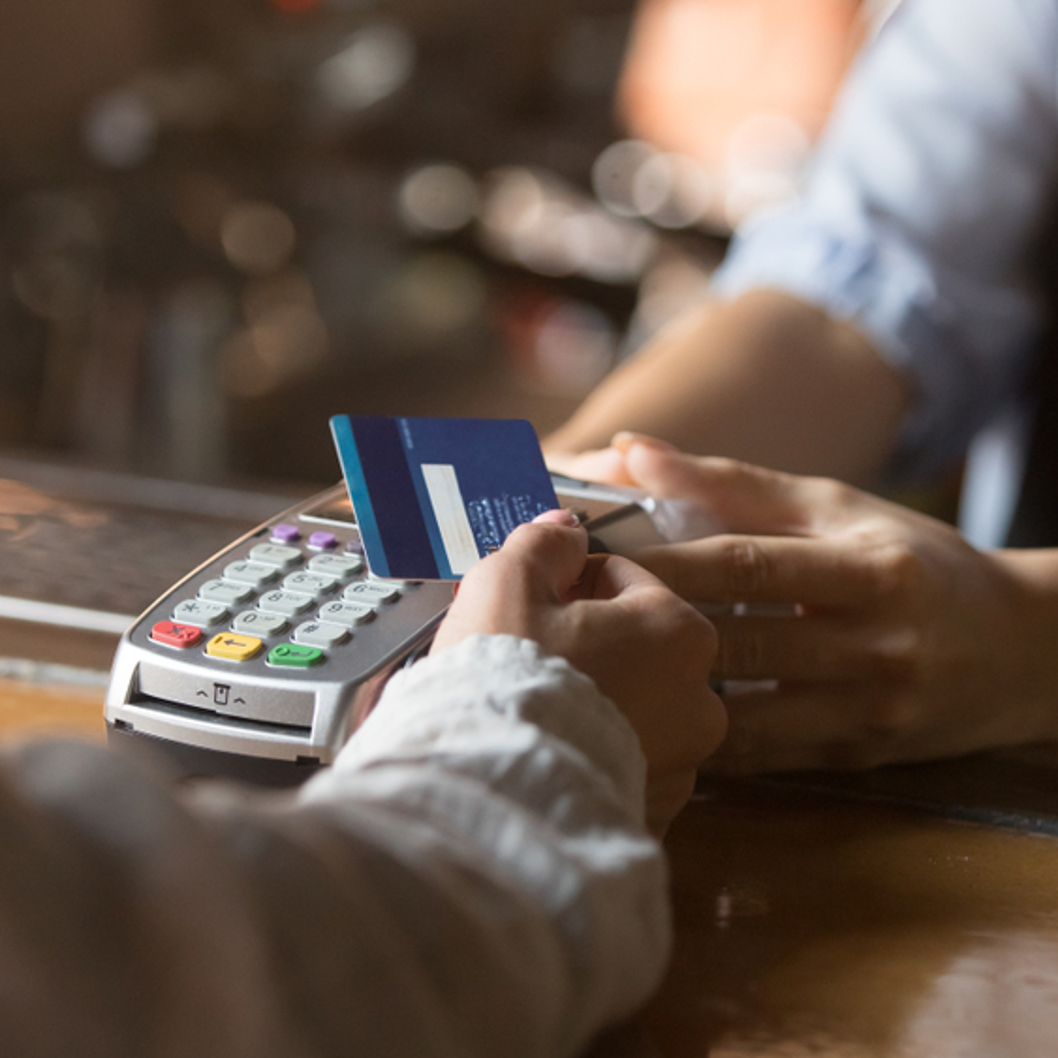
The width across the card terminal at pixel <301, 637> works out to 0.074 m.
Lengthwise, the card terminal at pixel <301, 637> comes in at around 0.194 m.
Side to side, the width of the blue credit card at pixel <438, 489> is about 0.070 m.
From the lens, the card terminal at pixel <301, 637> is about 0.674 m away.
The distance between the lens and the blue credit card at pixel <438, 489> is 0.724 m.
The Euclidean distance from the blue credit card at pixel <438, 489> to the card terminal at pixel <301, 637> measures 0.079 m.
